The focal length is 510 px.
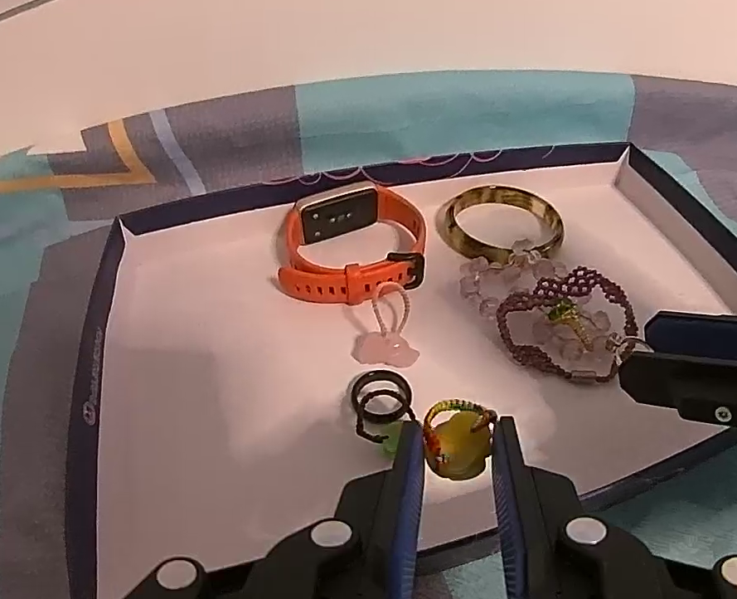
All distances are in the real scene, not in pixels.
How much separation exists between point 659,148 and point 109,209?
16.70 inches

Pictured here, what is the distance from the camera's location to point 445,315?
217 mm

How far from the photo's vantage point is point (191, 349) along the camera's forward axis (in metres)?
0.208

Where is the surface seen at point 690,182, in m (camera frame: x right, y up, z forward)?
(0.214, 0.081, 0.288)

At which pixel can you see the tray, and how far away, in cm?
[94,352], 17.9 cm

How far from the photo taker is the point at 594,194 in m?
0.283

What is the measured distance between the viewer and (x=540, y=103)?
326mm

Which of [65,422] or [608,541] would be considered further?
[65,422]

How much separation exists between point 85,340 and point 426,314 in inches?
5.62

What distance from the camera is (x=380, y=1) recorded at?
0.281m

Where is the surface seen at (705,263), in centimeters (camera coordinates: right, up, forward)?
(17.7, 2.0, 22.7)

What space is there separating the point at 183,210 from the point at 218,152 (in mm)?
80

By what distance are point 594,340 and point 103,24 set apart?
0.324 meters

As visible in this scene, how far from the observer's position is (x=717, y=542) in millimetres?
133

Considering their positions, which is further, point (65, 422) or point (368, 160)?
point (368, 160)

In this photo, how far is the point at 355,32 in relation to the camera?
0.293 metres

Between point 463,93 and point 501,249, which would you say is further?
point 463,93

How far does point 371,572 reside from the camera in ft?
0.244
